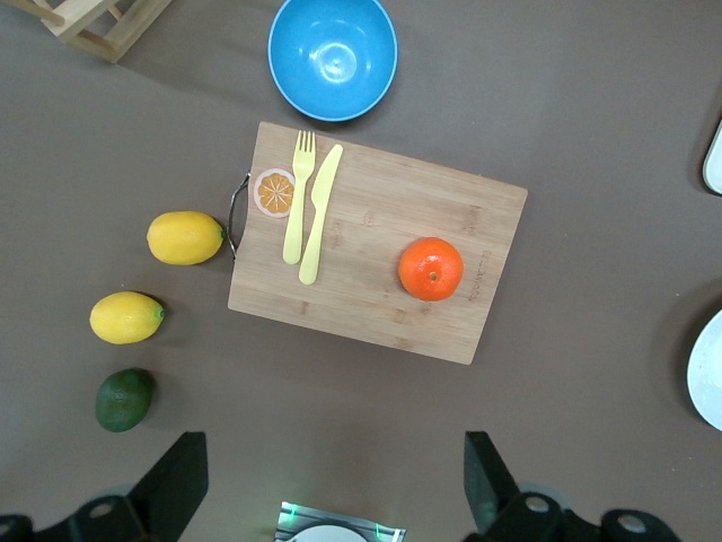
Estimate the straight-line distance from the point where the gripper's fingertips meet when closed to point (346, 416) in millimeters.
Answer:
474

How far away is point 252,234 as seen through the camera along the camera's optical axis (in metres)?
0.541

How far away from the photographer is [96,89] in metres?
0.510

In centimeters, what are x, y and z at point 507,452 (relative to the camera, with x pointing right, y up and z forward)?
(20.7, -25.6, 63.1)

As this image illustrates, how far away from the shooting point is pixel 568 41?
49.5 centimetres

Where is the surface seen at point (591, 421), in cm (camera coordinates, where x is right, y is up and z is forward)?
(32.3, -20.8, 61.8)

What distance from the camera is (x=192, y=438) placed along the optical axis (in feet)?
0.461

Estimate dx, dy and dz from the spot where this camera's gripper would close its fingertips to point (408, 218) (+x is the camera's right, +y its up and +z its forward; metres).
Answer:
(0.064, 0.132, 0.371)

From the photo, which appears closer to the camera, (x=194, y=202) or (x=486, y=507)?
(x=486, y=507)

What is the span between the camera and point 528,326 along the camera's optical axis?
0.582 m

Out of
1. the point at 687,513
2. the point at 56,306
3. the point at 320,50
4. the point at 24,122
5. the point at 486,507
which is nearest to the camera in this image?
the point at 486,507

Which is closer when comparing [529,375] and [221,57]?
[221,57]

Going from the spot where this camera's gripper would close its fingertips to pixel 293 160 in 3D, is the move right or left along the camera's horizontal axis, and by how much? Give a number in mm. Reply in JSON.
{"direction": "left", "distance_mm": 73}

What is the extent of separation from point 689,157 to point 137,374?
0.754 meters

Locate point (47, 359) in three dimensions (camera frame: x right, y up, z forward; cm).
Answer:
(-43.8, -11.6, 60.0)

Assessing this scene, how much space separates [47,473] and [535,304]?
747 mm

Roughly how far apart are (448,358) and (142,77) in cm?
51.0

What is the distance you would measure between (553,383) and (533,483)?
0.543 feet

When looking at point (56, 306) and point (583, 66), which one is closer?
point (583, 66)

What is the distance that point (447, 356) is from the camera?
1.910 feet

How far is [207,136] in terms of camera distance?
523mm

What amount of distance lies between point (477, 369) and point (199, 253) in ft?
1.286

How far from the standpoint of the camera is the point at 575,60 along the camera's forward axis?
1.642 feet

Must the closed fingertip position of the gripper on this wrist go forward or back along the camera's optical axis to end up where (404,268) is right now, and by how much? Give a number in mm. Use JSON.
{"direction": "forward", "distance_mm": 343}

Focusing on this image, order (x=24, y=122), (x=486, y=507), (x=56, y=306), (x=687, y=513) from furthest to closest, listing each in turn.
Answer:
(x=687, y=513) > (x=56, y=306) > (x=24, y=122) > (x=486, y=507)

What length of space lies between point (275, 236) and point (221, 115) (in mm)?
156

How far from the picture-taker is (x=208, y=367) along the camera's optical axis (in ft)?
1.970
